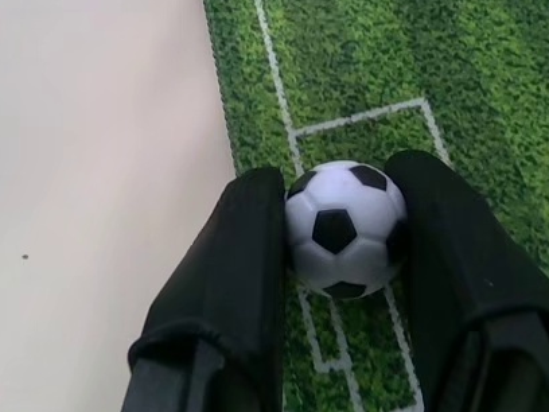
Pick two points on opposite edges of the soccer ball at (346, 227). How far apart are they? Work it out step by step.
Actual span ≈ 2.2 cm
Edge pixels: (343, 161), (350, 298)
Span in pixels = √((350 - 343)² + (298 - 161)²) = 137 px
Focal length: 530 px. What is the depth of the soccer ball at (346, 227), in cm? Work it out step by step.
Distance = focal length · actual span / span in pixels = 530 · 2.2 / 137 = 8.5 cm
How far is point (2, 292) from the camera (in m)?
0.108
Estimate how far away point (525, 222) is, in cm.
10.5
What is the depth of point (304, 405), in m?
0.094
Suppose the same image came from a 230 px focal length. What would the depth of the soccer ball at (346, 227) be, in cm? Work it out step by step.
Distance = focal length · actual span / span in pixels = 230 · 2.2 / 137 = 3.7 cm
